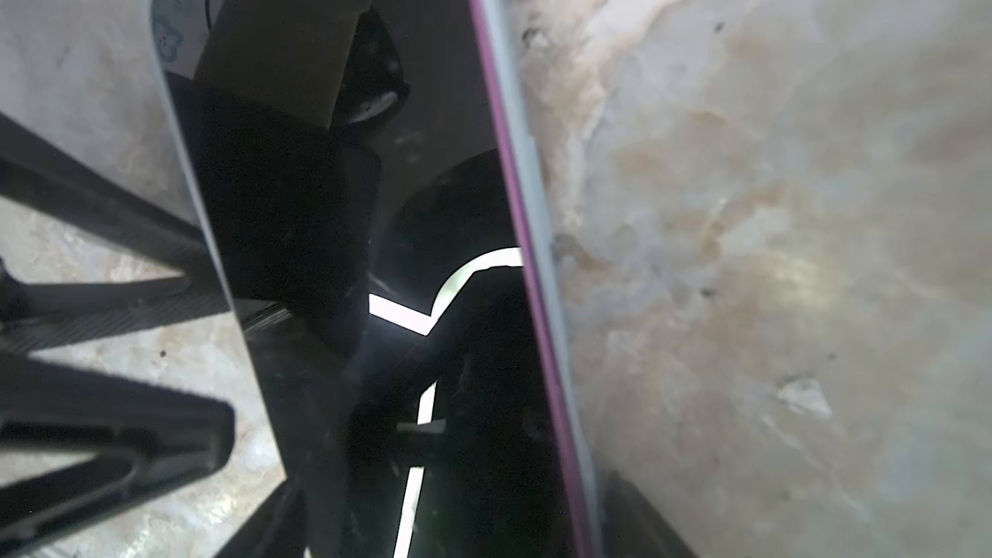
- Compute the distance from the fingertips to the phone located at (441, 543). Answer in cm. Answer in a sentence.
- The phone is located 2.2cm from the end effector's fingertips.
